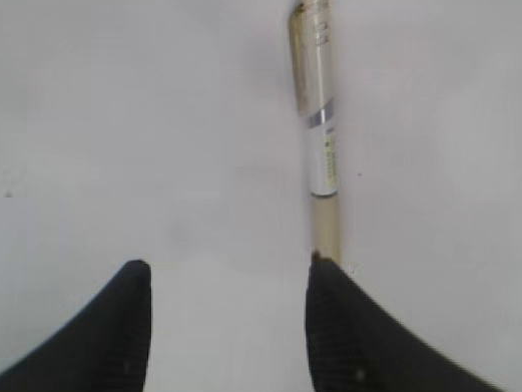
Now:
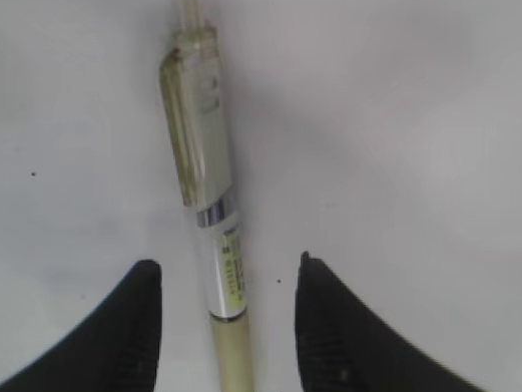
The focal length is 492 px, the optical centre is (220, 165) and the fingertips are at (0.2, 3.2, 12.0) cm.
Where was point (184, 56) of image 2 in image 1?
[307, 8]
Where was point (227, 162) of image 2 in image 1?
[331, 81]
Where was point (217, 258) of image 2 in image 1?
[319, 151]
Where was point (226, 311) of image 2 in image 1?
[324, 190]
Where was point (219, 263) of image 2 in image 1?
[321, 154]
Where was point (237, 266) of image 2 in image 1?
[334, 157]
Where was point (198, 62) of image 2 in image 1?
[316, 11]
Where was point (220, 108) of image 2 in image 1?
[328, 43]
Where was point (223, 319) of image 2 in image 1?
[321, 196]
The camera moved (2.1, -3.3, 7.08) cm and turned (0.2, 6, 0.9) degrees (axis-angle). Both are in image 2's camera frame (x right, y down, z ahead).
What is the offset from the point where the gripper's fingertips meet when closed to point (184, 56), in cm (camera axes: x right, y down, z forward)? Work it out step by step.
Match in image 1: (307, 8)
Lens distortion: small
Corrected for the turn = (307, 8) rotated by (-0.2, -6, -0.9) degrees = (252, 11)
Parallax in x = 252 - 184 = 68 px
Pixels from centre = 252 - 220 = 32 px
Depth = (focal length · move right - pixels from centre · move ahead) / parallax = (492 · 2.1 - 32 · 7.08) / 68 = (1033.2 - 226.56) / 68 = 806.64 / 68 = 11.9 cm
Right of the camera = (x - centre x) · depth / focal length = (184 - 220) · 11.9 / 492 = -0.9 cm
Down from the camera = (y - centre y) · depth / focal length = (56 - 165) · 11.9 / 492 = -2.6 cm
Offset = (right, down, depth) - fingertips = (-0.9, -2.6, 11.9) - (0.2, 3.2, 12.0) = (-1.1, -5.8, -0.1) cm
Between the fingers? no
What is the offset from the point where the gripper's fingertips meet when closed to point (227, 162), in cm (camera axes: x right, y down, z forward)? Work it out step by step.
Match in image 1: (331, 81)
Lens distortion: small
Corrected for the turn = (331, 81) rotated by (-0.2, -6, -0.9) degrees = (277, 83)
Parallax in y = 83 - 162 = -79 px
Pixels from centre = 83 - 165 = -82 px
Depth = (focal length · move down - pixels from centre · move ahead) / parallax = (492 · (-3.3) - (-82) · 7.08) / (-79) = (-1623.6 - (-580.56)) / (-79) = -1043.04 / (-79) = 13.2 cm
Right of the camera = (x - centre x) · depth / focal length = (227 - 220) · 13.2 / 492 = 0.2 cm
Down from the camera = (y - centre y) · depth / focal length = (162 - 165) · 13.2 / 492 = -0.1 cm
Offset = (right, down, depth) - fingertips = (0.2, -0.1, 13.2) - (0.2, 3.2, 12.0) = (0.0, -3.3, 1.2) cm
Between the fingers? no
